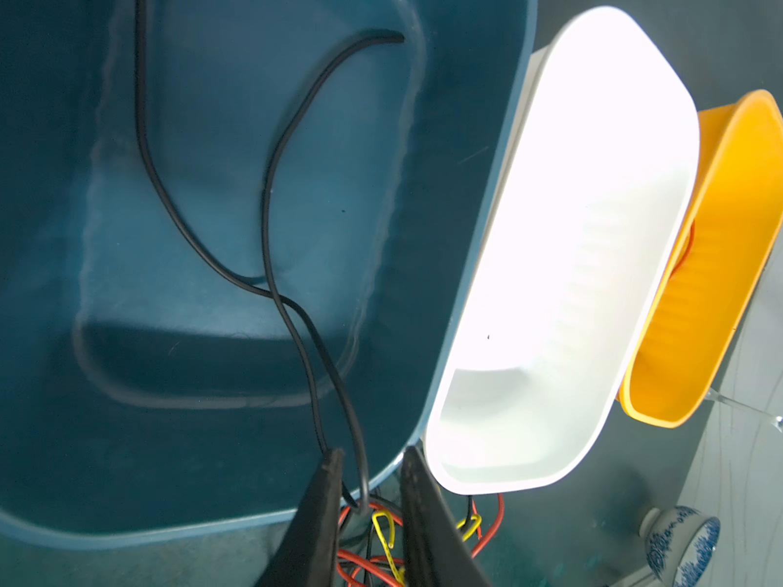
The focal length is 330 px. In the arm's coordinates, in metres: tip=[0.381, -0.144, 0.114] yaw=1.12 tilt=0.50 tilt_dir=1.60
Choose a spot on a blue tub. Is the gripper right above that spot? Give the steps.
Blue tub: at (109, 410)
Spot straight below the gripper: (285, 338)
Gap right in the image ≈ -0.079 m
Gap up in the image ≈ -0.013 m
Image right, in the arm's axes = (cos(yaw), sin(yaw)) = (cos(1.12), sin(1.12)) = (0.436, 0.900)
Image up, in the arm's axes = (-sin(yaw), cos(yaw)) = (-0.900, 0.436)
Move = gap right × image right + gap up × image up = -0.079 × (0.436, 0.900) + (-0.013) × (-0.900, 0.436) = (-0.023, -0.077) m
New position = tip + move = (0.381, -0.144) + (-0.023, -0.077) = (0.358, -0.221) m
Length of the move = √((-0.023)² + (-0.077)²) = 0.080 m
Lined up (within 0.02 m)? 0.080 ≥ 0.02, so no
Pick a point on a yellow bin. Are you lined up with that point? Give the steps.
Yellow bin: at (735, 213)
Spot straight below the gripper: (285, 338)
Gap right in the image ≈ 0.431 m
Gap up in the image ≈ 0.056 m
Image right, in the arm's axes = (cos(yaw), sin(yaw)) = (cos(1.12), sin(1.12)) = (0.436, 0.900)
Image up, in the arm's axes = (-sin(yaw), cos(yaw)) = (-0.900, 0.436)
Move = gap right × image right + gap up × image up = 0.431 × (0.436, 0.900) + 0.056 × (-0.900, 0.436) = (0.138, 0.412) m
New position = tip + move = (0.381, -0.144) + (0.138, 0.412) = (0.519, 0.268) m
Length of the move = √(0.138² + 0.412²) = 0.434 m
Lined up (within 0.02 m)? 0.434 ≥ 0.02, so no
